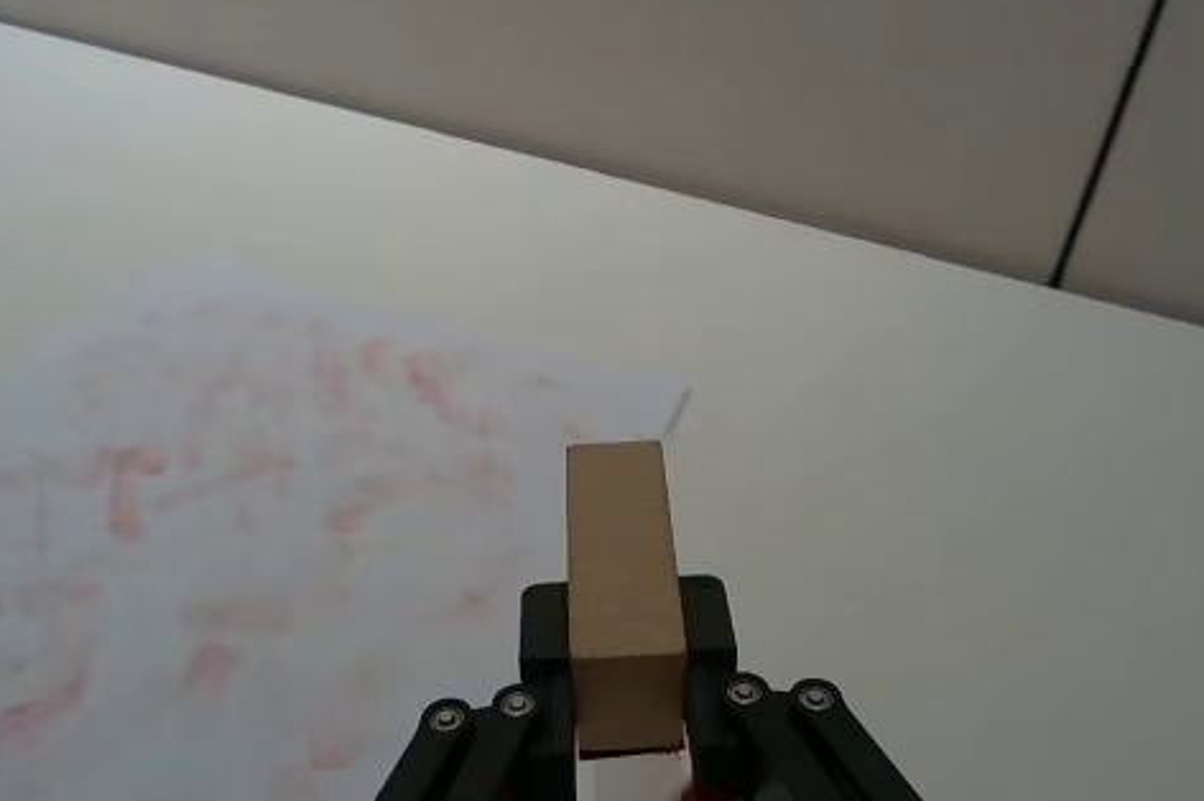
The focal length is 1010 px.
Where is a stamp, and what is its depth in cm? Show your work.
Position in the image: (628, 565)
Edges: (619, 442), (632, 748)
Span in pixels = √((632 - 619)² + (748 - 442)²) = 306 px
Actual span ≈ 5.0 cm
Depth = focal length · actual span / span in pixels = 1010 · 5.0 / 306 = 16.5 cm
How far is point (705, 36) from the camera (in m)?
0.477
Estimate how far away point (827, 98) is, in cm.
46.8
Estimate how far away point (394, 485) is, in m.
0.294
